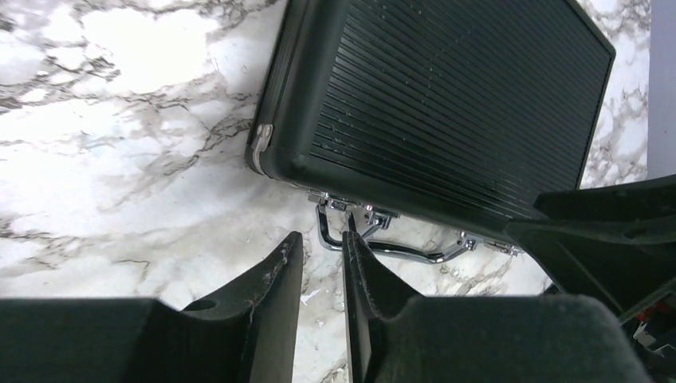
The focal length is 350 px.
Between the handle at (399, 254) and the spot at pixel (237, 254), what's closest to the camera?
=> The spot at pixel (237, 254)
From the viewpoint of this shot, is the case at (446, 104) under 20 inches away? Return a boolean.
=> True
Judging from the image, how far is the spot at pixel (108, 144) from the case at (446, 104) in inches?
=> 8 inches
